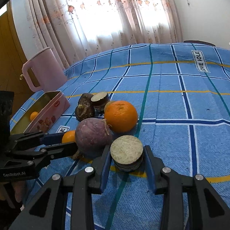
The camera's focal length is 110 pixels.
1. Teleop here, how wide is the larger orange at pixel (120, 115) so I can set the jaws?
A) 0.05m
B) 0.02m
A)
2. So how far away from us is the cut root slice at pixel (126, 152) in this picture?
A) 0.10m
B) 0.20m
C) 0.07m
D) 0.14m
A)
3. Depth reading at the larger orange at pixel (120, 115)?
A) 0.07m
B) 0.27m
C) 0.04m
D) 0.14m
D)
